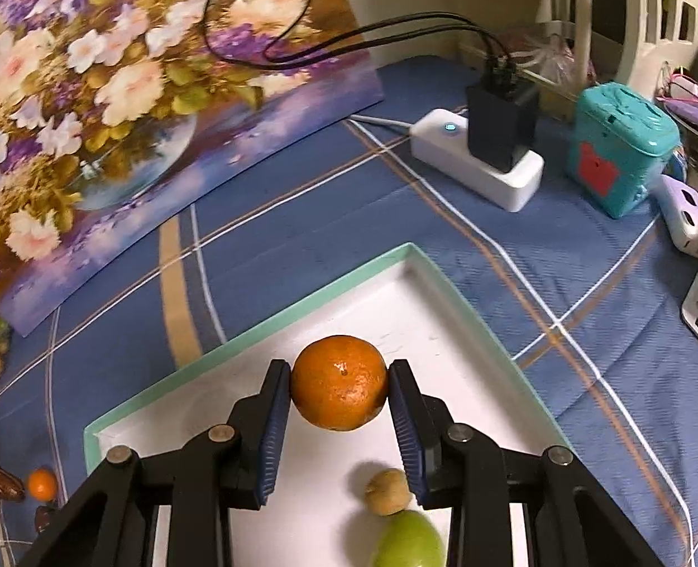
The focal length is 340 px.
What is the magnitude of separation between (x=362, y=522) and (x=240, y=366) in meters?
0.132

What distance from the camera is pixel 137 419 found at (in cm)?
21.7

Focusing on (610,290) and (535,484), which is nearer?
(535,484)

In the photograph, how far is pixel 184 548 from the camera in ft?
0.134

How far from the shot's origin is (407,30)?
1.273ft

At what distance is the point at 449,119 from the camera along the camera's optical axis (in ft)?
0.903

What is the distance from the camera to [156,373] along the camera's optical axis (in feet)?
0.784

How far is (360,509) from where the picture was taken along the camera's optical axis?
166 millimetres

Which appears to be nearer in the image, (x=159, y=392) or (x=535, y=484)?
(x=535, y=484)

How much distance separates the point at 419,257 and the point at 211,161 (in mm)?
250

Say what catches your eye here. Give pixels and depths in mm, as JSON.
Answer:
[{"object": "orange", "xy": [338, 381], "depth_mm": 111}]

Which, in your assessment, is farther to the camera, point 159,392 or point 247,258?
point 247,258

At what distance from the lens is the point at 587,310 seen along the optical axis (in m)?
0.191

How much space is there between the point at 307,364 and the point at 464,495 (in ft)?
0.236

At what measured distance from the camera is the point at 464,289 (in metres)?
0.222

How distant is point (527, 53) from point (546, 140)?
0.179 metres

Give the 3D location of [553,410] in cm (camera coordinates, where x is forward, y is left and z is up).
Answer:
(16.9, -12.3, -7.6)

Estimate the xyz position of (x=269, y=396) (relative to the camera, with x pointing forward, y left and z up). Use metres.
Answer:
(0.096, 0.023, -0.034)
